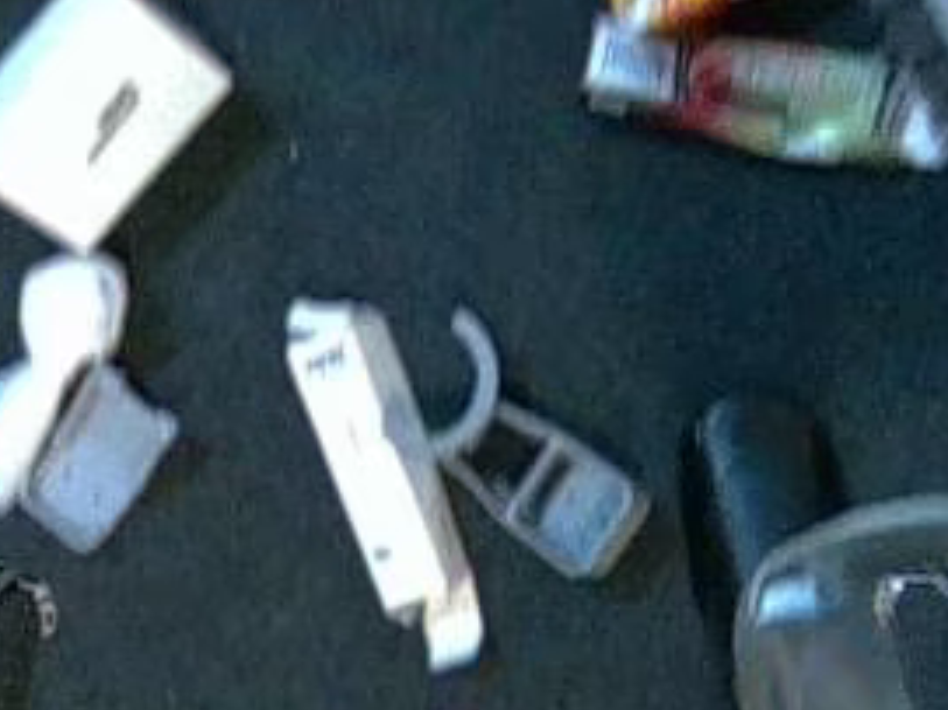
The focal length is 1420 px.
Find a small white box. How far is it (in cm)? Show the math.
Pixel: (92, 103)
Endpoints: (4, 202), (166, 14)
Apparent size = sqrt((166 - 4)^2 + (202 - 14)^2) = 248 px
Physical size: about 10.4 cm
Distance from the camera = focal length * physical size / apparent size = 1420 * 10.4 / 248 = 59.5 cm
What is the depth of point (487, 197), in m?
0.63
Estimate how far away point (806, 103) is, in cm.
59.5
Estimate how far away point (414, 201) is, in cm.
63.5
